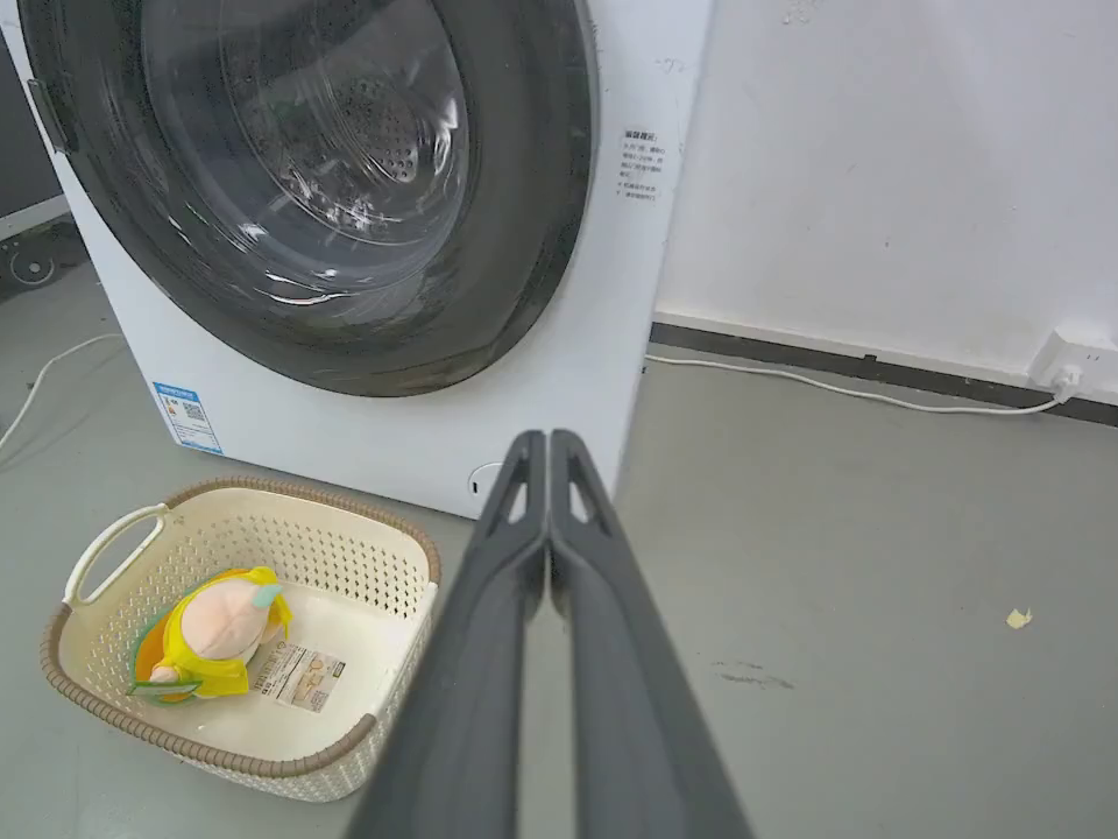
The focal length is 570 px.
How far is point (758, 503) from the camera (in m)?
0.794
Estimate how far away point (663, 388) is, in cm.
99.7
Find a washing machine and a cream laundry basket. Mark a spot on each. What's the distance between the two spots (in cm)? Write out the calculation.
Washing machine: at (368, 173), depth ≈ 51.7 cm
Cream laundry basket: at (353, 557), depth ≈ 60.4 cm
Offset across the image ≈ 37.3 cm
Depth offset = 60.4 - 51.7 = 8.7 cm
Total distance = sqrt(offset across the image^2 + depth offset^2) = sqrt(37.3^2 + 8.7^2) = 38.3 cm
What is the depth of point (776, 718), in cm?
57.1
